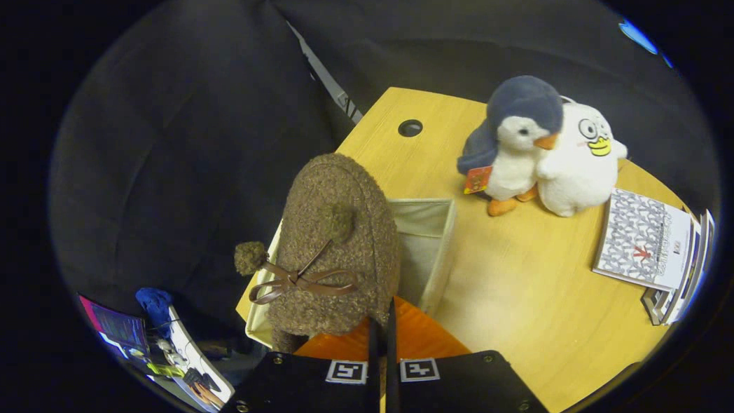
Find the distance between the light wooden desk at (530, 285) and the brown fuzzy slipper at (337, 242). Give it in millimeters. Approx. 329 millimetres
what is distance between the point at (190, 159) and the orange panel at (418, 334)
Give it in millimeters. Approx. 735 millimetres
Does the brown fuzzy slipper at (337, 242) lie farther from the camera than the orange panel at (418, 334)? True or false? True
